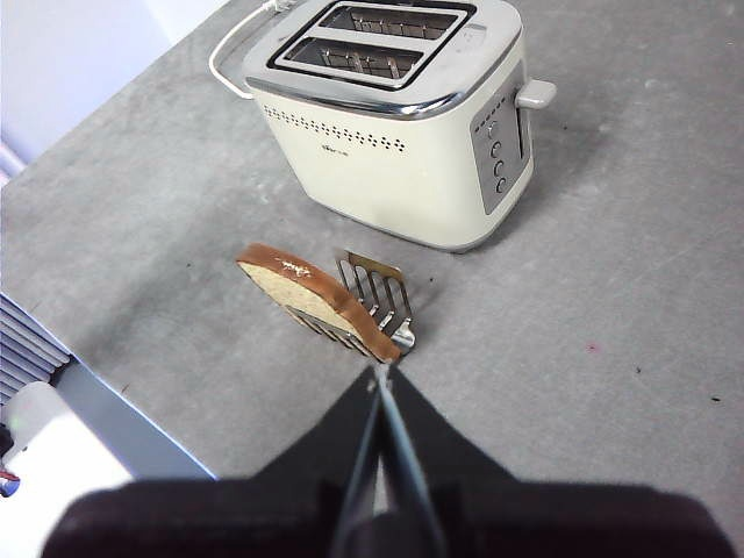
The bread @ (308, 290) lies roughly 24.7 cm from the fingertips.
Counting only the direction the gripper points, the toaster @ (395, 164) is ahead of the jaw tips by 33.4 cm.
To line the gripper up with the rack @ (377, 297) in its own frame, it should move 0.4 cm left and 12.9 cm down.
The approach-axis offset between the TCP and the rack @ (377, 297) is 36.1 cm.
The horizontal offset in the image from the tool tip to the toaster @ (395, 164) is 1.2 cm right.
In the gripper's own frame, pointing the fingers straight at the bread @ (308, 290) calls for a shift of 5.1 cm left and 6.8 cm down.
